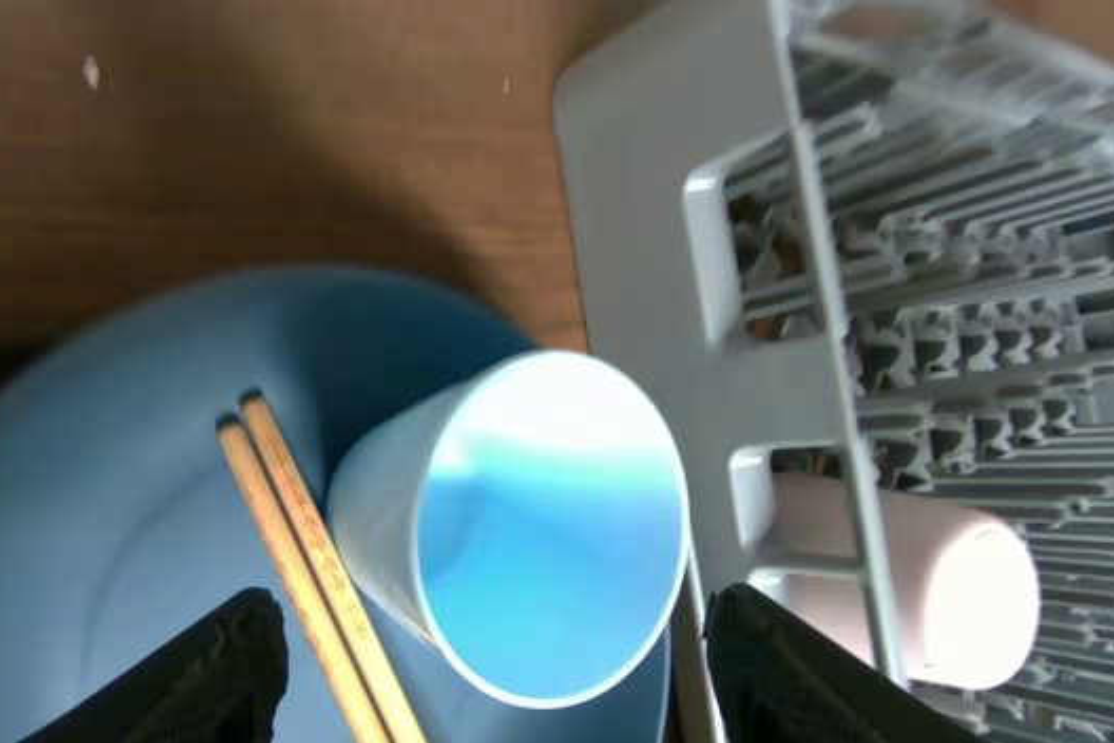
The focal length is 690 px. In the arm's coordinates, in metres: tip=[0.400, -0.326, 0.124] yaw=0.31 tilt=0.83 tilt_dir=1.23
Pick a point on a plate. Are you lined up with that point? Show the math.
Plate: at (70, 539)
Spot straight below the gripper: (247, 558)
Error right in the picture ≈ -0.044 m
Error up in the picture ≈ 0.007 m
Picture right, in the arm's axes = (cos(yaw), sin(yaw)) = (cos(0.31), sin(0.31)) = (0.952, 0.305)
Picture up, in the arm's axes = (-sin(yaw), cos(yaw)) = (-0.305, 0.952)
Move = error right × picture right + error up × picture up = -0.044 × (0.952, 0.305) + 0.007 × (-0.305, 0.952) = (-0.044, -0.007) m
Target = tip + move = (0.400, -0.326) + (-0.044, -0.007) = (0.356, -0.333) m
Length of the move = √((-0.044)² + (-0.007)²) = 0.045 m
Lined up (within 0.02 m)? 0.045 ≥ 0.02, so no
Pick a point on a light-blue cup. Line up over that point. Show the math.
Light-blue cup: at (507, 503)
Spot straight below the gripper: (247, 558)
Error right in the picture ≈ 0.073 m
Error up in the picture ≈ 0.016 m
Picture right, in the arm's axes = (cos(yaw), sin(yaw)) = (cos(0.31), sin(0.31)) = (0.952, 0.305)
Picture up, in the arm's axes = (-sin(yaw), cos(yaw)) = (-0.305, 0.952)
Move = error right × picture right + error up × picture up = 0.073 × (0.952, 0.305) + 0.016 × (-0.305, 0.952) = (0.065, 0.037) m
Target = tip + move = (0.400, -0.326) + (0.065, 0.037) = (0.465, -0.289) m
Length of the move = √(0.065² + 0.037²) = 0.075 m
Lined up before moving (within 0.02 m)? 0.075 ≥ 0.02, so no
